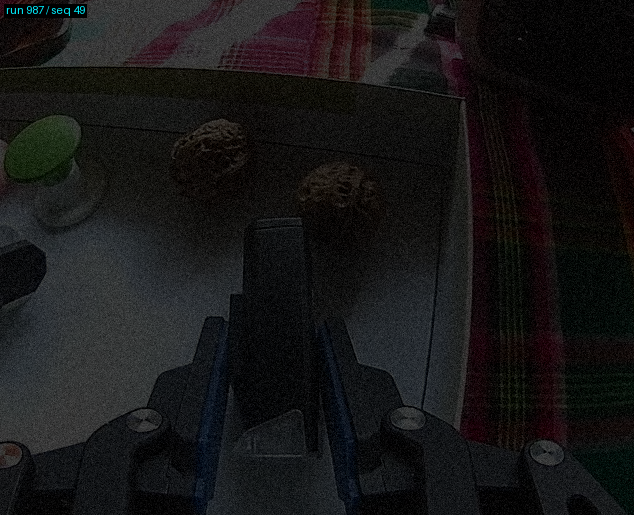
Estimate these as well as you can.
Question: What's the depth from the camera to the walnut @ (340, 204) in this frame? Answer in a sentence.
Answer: The photo places the walnut @ (340, 204) at a depth of 0.137 m.

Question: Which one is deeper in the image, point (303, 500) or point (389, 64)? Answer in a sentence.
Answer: Checking point (389, 64) against point (303, 500), the farther from the camera turns out to be point (389, 64).

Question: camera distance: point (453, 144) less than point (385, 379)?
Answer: no

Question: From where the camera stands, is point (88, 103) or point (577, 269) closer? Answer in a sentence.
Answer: Between point (577, 269) and point (88, 103), the nearer to the camera turns out to be point (577, 269).

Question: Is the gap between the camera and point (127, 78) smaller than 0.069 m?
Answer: no

